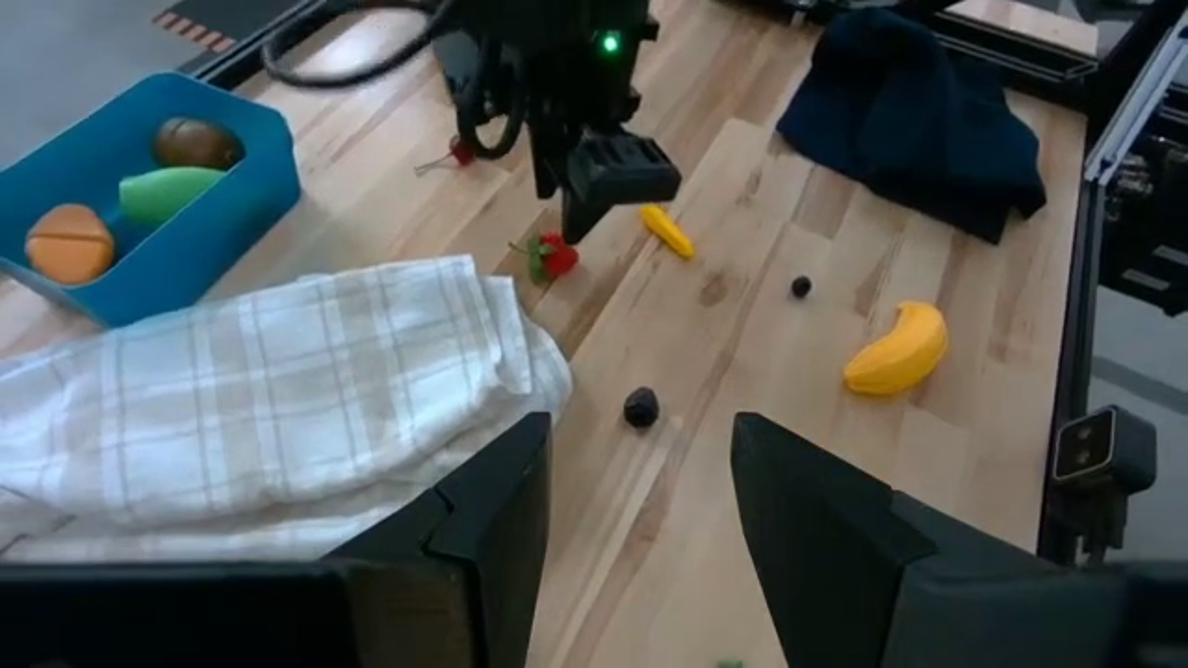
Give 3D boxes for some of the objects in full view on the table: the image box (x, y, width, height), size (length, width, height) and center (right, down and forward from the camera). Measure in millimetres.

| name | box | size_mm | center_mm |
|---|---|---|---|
| yellow toy banana | [843, 301, 106, 94] | [87, 42, 35] | [215, 14, 419] |

